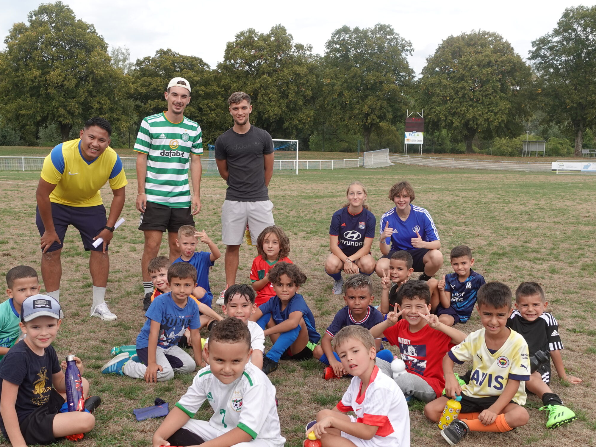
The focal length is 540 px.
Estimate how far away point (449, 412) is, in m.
3.97
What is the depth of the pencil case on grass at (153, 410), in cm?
414.5
